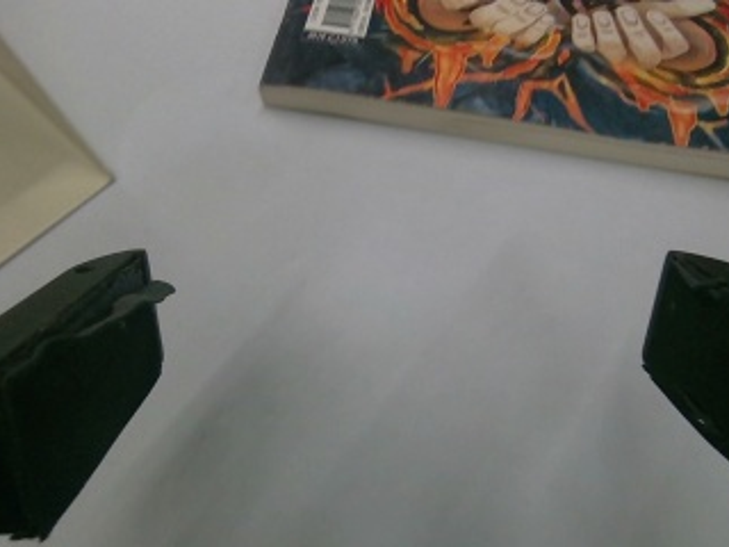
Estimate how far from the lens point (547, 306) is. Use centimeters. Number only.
12.9
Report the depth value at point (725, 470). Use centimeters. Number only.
11.3
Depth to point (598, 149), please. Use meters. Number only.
0.146
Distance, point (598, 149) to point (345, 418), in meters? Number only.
0.107
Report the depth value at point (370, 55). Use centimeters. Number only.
15.3
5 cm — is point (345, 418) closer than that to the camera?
no
